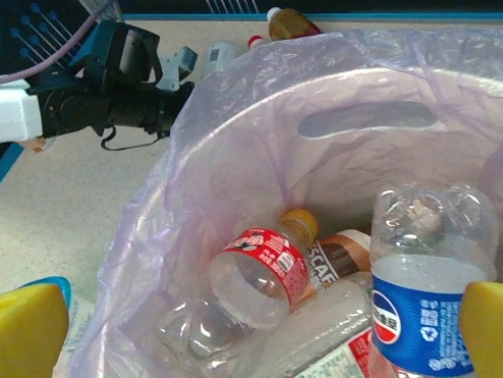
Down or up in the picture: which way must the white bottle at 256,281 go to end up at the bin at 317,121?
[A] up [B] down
[A]
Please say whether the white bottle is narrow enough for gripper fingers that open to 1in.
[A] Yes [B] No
[B]
